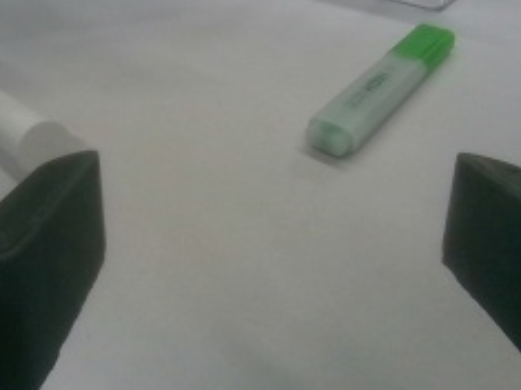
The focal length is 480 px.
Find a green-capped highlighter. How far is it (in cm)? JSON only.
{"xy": [342, 125], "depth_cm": 21.7}
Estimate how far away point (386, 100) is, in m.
0.234
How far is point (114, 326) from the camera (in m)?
0.167
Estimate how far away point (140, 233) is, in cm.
19.9
